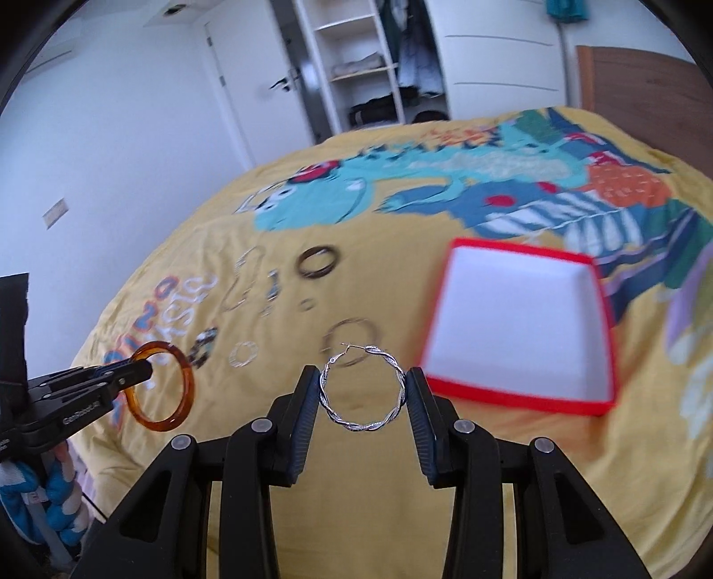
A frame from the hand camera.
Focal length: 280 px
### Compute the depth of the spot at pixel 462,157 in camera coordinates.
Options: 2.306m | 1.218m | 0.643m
0.643m

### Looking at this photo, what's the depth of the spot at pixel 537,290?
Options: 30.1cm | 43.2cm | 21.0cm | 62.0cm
30.1cm

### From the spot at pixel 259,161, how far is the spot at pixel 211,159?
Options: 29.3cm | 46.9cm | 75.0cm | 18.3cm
46.9cm

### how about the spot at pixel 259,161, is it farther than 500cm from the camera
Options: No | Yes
No

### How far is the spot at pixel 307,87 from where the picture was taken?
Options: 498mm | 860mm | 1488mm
1488mm

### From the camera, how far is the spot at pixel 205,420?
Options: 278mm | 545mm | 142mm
278mm

